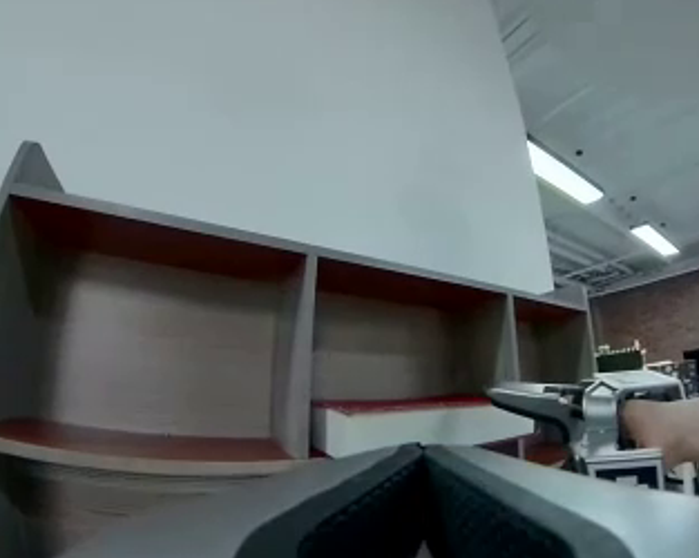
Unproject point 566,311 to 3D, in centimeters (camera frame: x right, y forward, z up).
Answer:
(40.8, 55.4, -6.4)

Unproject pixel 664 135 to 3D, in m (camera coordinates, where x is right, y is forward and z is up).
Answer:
(2.394, 1.798, 1.162)

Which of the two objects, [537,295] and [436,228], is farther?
[436,228]

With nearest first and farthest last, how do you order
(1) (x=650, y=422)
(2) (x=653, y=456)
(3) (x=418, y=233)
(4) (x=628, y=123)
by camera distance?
1. (2) (x=653, y=456)
2. (1) (x=650, y=422)
3. (3) (x=418, y=233)
4. (4) (x=628, y=123)

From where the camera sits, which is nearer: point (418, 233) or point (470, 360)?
point (470, 360)

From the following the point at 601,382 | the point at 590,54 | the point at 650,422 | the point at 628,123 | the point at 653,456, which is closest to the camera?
the point at 653,456

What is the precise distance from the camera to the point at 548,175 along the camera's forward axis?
6.218ft

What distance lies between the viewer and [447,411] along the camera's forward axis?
1.054ft

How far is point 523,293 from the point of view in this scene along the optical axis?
1.589 feet

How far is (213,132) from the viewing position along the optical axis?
0.486 m

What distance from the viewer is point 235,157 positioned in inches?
19.33

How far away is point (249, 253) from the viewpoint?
14.09 inches

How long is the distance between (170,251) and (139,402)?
173 millimetres

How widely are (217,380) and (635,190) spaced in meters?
3.720

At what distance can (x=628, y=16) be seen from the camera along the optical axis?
114.2cm

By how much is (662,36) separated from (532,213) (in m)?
1.800

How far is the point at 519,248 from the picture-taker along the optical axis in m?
0.721

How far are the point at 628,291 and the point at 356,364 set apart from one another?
5087 millimetres

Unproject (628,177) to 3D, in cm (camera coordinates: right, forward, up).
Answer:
(249.5, 234.0, 95.3)

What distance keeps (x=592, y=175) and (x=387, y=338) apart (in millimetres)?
3012

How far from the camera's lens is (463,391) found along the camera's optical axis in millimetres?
526

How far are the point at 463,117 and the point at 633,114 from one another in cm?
210.1

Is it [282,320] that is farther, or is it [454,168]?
[454,168]
